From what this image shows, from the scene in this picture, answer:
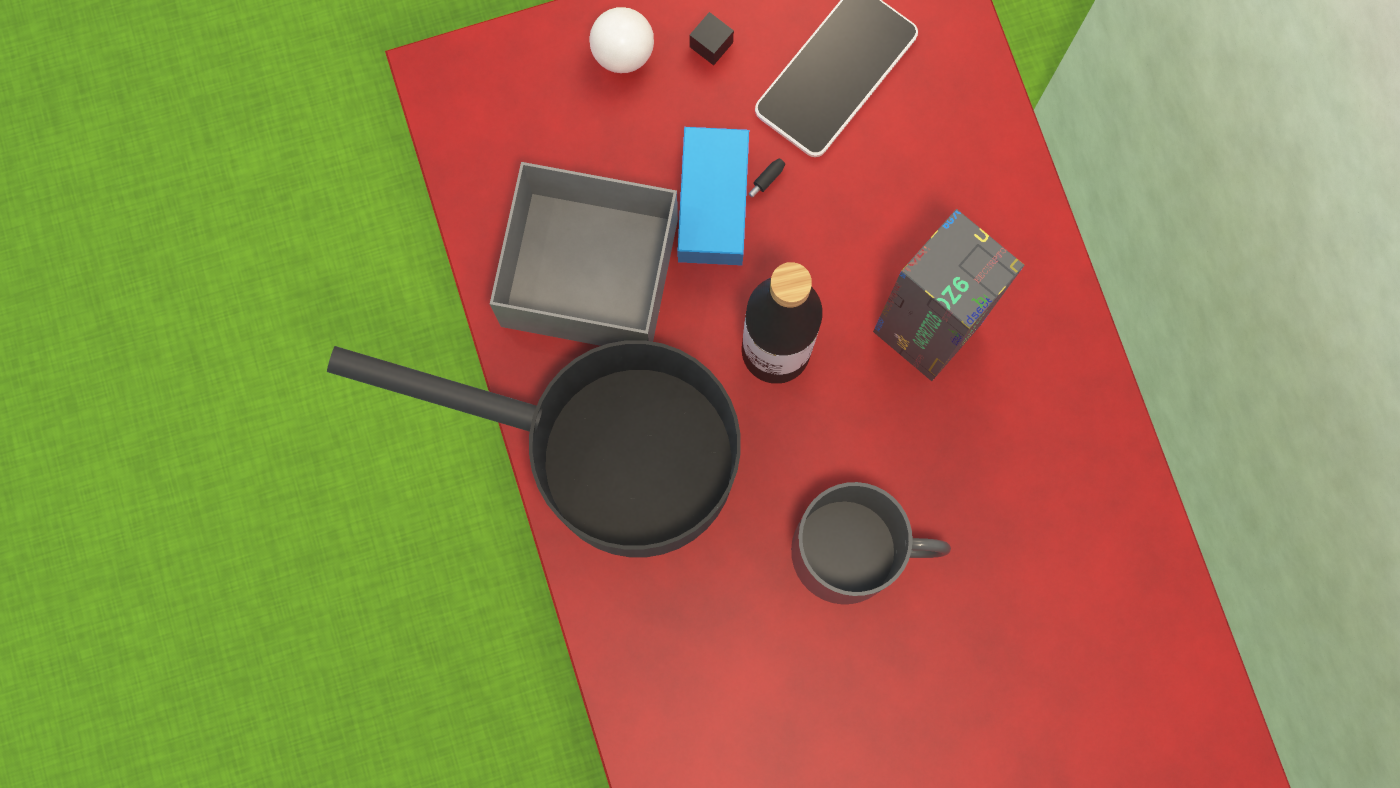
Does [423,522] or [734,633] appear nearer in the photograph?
[734,633]

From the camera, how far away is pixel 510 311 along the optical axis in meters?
1.389

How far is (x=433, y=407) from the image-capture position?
2347 millimetres

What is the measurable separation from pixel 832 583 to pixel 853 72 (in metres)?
0.454

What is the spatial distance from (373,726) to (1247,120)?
4.446 ft

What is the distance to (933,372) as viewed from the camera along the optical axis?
4.662ft

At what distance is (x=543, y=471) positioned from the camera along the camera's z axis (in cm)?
140.6

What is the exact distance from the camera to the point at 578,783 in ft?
7.386

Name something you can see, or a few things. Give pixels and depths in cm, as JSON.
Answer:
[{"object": "ball", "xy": [621, 40], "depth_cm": 145.0}, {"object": "mug", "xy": [855, 543], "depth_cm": 141.9}]

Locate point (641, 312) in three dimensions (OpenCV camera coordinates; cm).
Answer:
(-5.1, -7.1, 145.7)

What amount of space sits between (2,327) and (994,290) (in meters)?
1.639

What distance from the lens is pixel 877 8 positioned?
1505 millimetres

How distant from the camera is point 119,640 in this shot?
2.285 metres

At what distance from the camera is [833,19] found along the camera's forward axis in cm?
150.3

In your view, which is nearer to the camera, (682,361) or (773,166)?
(682,361)

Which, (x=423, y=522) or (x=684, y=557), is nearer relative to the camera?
(x=684, y=557)

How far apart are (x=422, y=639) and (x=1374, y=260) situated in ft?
4.362

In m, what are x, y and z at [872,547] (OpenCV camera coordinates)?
(0.146, 0.130, 1.418)
